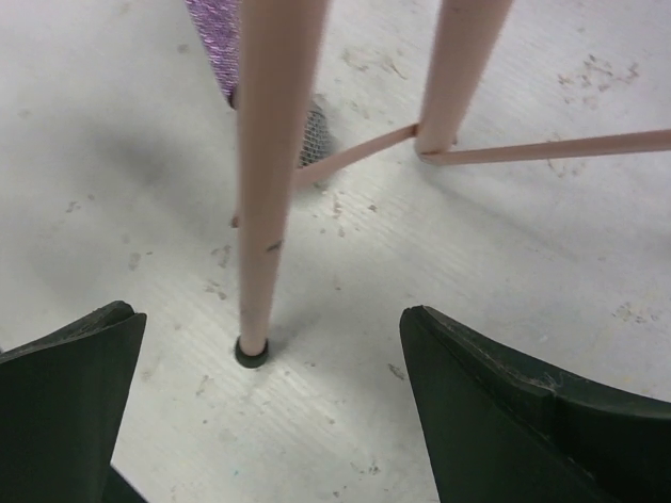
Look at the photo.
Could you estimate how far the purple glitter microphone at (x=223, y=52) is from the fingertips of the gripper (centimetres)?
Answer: 17.3 centimetres
